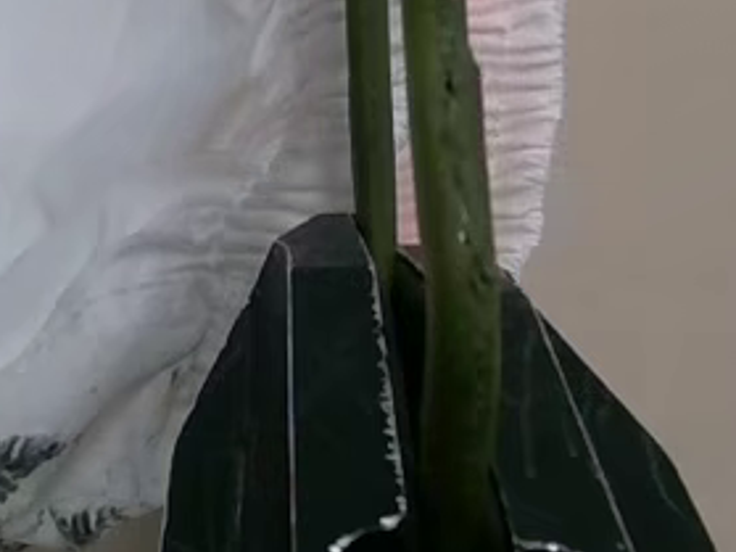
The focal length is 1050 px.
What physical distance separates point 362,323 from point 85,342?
5.8 cm

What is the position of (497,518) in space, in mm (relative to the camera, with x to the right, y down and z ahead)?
(8, 14, 63)

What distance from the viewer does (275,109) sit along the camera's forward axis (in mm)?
104

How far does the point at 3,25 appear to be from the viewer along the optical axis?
0.166 m

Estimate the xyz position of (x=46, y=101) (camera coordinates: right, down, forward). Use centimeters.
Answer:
(-4.9, -2.7, 15.4)

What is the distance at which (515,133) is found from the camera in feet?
0.351

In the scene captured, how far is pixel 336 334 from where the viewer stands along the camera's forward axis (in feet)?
0.230

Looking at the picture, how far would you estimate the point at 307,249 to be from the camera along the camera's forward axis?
0.257 feet

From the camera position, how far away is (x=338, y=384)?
0.220 feet

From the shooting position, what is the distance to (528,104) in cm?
10.7

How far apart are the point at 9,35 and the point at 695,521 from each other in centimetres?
13.9

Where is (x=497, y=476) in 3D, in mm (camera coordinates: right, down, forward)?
(8, 12, 65)

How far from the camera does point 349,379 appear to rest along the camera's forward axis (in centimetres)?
6.7

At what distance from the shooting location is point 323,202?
98 millimetres
